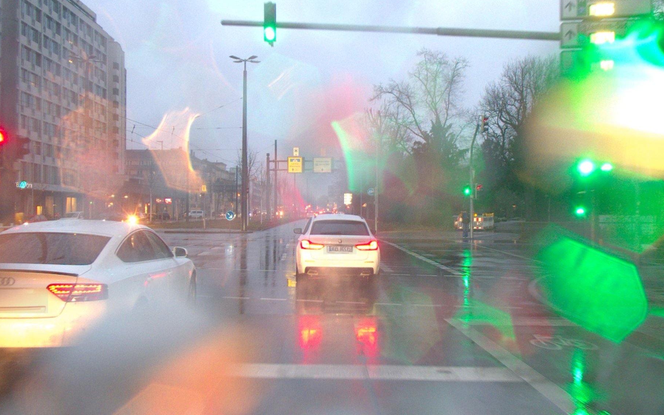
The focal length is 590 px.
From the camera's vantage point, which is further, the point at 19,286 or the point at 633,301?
the point at 633,301

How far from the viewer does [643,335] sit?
24.6ft

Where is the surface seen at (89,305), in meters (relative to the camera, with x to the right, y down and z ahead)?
(-2.00, 0.77, 4.92)

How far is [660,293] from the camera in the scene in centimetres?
1147

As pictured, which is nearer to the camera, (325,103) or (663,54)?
(663,54)

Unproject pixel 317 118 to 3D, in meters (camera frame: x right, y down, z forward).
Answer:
(-1.56, -9.29, 64.89)

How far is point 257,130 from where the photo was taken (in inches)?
2544

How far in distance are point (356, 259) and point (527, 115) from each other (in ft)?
15.5

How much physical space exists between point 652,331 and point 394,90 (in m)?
61.5

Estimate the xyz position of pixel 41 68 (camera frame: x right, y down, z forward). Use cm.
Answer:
(-3887, -1766, 7957)

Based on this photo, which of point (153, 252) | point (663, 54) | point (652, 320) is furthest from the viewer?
point (663, 54)

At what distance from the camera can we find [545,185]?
41.7 feet

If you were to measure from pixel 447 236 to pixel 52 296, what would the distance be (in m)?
47.1

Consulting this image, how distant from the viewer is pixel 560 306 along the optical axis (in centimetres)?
1033

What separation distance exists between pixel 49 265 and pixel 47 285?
0.18 m

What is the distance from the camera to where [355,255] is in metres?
12.1

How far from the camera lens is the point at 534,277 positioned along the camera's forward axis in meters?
12.8

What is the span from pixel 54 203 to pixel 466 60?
9.93 m

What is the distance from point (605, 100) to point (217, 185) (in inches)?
1399

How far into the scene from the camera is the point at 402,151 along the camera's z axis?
56.6m

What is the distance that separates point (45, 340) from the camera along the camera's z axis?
472 cm

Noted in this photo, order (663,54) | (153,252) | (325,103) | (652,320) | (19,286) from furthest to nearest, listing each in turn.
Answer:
(325,103) > (663,54) > (652,320) > (153,252) > (19,286)

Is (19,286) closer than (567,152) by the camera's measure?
Yes
